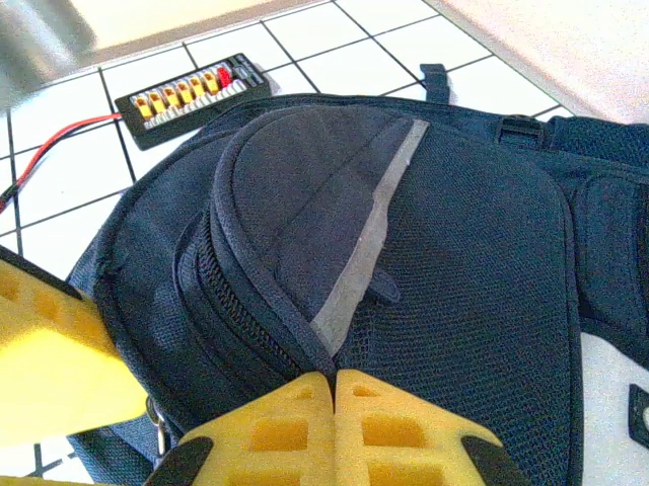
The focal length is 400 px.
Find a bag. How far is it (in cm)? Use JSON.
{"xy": [433, 248], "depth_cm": 20.5}
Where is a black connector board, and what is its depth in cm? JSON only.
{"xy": [165, 110], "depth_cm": 38.3}
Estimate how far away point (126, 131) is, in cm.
39.7
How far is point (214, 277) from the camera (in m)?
0.112
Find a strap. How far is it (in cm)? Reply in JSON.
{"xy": [436, 80], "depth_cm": 41.4}
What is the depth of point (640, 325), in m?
0.242
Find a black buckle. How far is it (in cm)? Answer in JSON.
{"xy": [519, 131], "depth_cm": 31.7}
